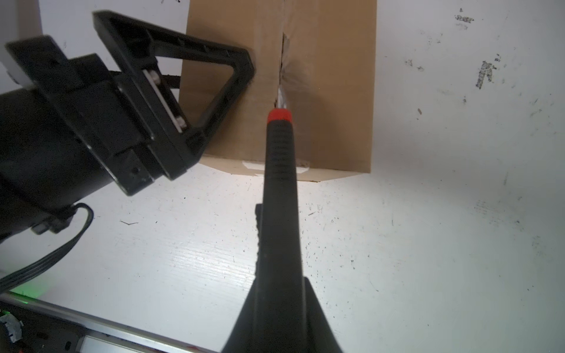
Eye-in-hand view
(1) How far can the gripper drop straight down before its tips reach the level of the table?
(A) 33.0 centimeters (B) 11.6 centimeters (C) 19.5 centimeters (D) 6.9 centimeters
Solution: C
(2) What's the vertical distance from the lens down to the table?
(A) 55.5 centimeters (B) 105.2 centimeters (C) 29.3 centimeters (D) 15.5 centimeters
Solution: C
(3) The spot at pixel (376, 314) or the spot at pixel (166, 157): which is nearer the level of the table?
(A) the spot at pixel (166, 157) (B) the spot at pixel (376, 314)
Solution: B
